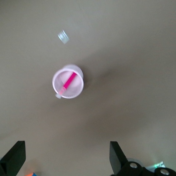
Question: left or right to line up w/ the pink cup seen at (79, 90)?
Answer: right

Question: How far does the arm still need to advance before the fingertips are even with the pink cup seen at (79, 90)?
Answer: 0.289 m

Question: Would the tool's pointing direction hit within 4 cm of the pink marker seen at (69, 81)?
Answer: no

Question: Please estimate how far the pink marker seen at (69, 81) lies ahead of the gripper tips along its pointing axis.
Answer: 0.295 m

